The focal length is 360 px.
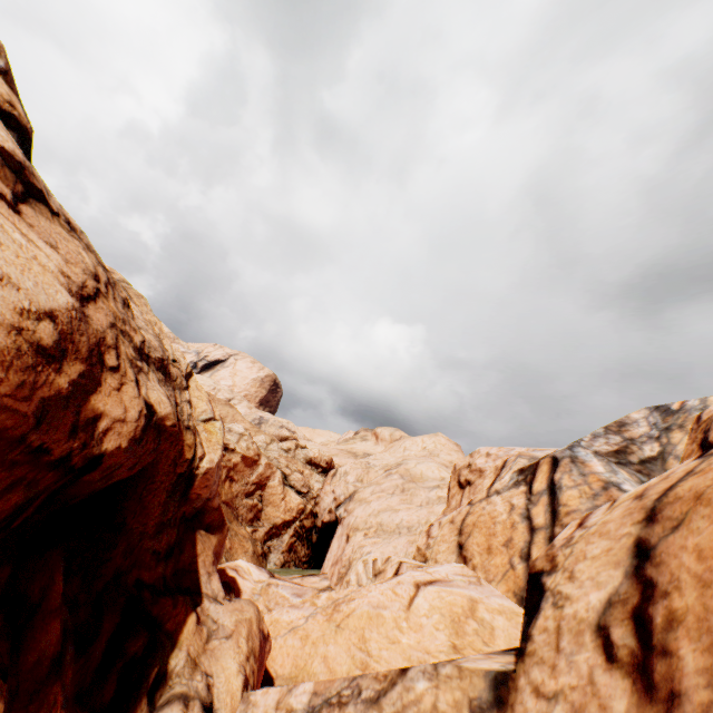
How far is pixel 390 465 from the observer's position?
102 feet

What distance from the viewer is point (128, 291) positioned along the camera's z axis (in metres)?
13.6

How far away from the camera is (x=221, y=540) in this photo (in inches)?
537

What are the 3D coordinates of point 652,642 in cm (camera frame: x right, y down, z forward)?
(375, 362, 452)

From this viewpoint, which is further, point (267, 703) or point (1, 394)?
point (267, 703)

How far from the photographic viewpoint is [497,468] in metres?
20.1

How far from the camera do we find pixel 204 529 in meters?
12.8

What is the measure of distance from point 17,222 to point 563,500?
17002mm

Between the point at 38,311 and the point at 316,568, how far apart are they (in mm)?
33706

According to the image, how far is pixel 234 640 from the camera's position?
9.98 meters

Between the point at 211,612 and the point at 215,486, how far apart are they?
451 centimetres

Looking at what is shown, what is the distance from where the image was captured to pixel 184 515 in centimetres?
1192

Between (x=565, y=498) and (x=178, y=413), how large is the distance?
14.1 metres

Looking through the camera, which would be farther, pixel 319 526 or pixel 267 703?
pixel 319 526

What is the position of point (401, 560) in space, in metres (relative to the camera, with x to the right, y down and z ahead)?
(2.21, 10.02, 17.47)

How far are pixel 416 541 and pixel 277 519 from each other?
1393 centimetres

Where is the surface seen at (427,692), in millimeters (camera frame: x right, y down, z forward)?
(1351, 6415, 6809)

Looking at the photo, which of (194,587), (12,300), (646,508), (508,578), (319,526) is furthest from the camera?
(319,526)

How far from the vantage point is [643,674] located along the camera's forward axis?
4.35m

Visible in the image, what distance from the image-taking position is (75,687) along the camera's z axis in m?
6.27

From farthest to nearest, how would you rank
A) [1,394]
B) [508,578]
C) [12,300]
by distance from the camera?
[508,578] → [12,300] → [1,394]

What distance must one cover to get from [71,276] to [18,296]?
2360 mm

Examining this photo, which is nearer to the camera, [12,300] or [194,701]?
[12,300]
